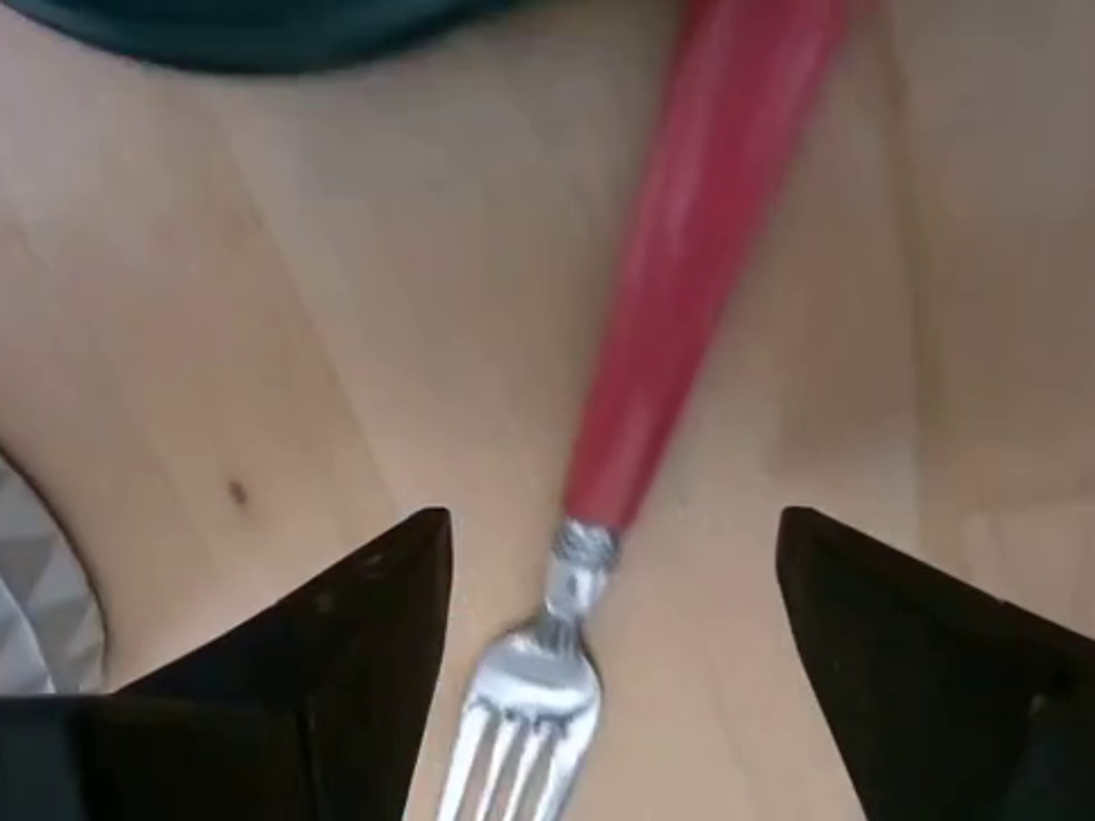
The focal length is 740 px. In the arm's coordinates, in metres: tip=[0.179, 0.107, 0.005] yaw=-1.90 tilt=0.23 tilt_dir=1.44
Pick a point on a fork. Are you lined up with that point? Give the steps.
Fork: pixel (753, 46)
Going straight down, the gripper lands at: (640, 503)
Error right in the picture ≈ 0.012 m
Error up in the picture ≈ 0.067 m
Picture right, in the arm's axes = (cos(yaw), sin(yaw)) = (cos(-1.90), sin(-1.90)) = (-0.323, -0.946)
Picture up, in the arm's axes = (-sin(yaw), cos(yaw)) = (0.946, -0.323)
Move = error right * picture right + error up * picture up = 0.012 * (-0.323, -0.946) + 0.067 * (0.946, -0.323) = (0.060, -0.033) m
Goal = tip + move = (0.179, 0.107) + (0.060, -0.033) = (0.239, 0.074) m
Distance to move = sqrt(0.060^2 + (-0.033)^2) = 0.068 m
Lined up (within 0.02 m)? 0.068 >= 0.02, so no
